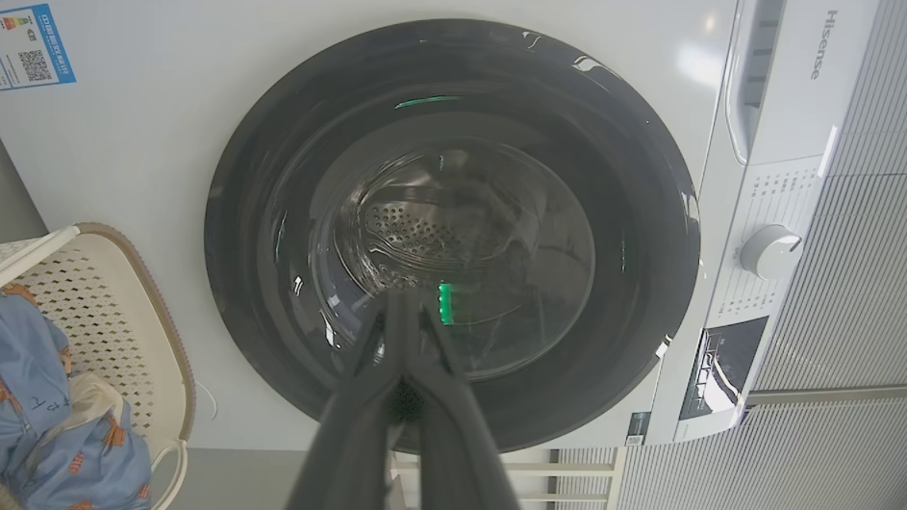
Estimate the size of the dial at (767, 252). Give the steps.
Real size ≈ 5.6 cm
Endpoints: (758, 276), (779, 224)
Size in pixels = √((779 − 758)² + (276 − 224)²) = 56 px
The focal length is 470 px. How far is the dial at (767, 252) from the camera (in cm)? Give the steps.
Depth = focal length × real size / size in pixels = 470 × 5.6 / 56 = 47.0 cm
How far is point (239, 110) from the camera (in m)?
0.436
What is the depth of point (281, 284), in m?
0.499
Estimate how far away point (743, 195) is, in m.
0.457
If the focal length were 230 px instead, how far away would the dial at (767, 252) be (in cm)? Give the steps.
Depth = focal length × real size / size in pixels = 230 × 5.6 / 56 = 23.0 cm
